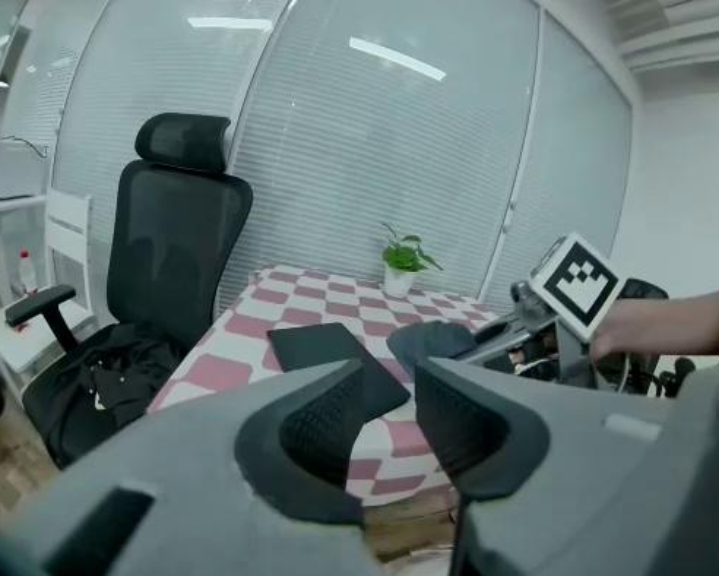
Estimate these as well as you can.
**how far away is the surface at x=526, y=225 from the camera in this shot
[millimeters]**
800 millimeters

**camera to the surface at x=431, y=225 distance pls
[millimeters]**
783 millimeters

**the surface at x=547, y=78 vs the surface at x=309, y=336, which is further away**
the surface at x=547, y=78

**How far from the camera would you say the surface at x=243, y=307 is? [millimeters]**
453 millimeters

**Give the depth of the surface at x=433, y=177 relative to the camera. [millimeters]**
715 millimeters

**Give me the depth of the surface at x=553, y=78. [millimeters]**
525 millimeters

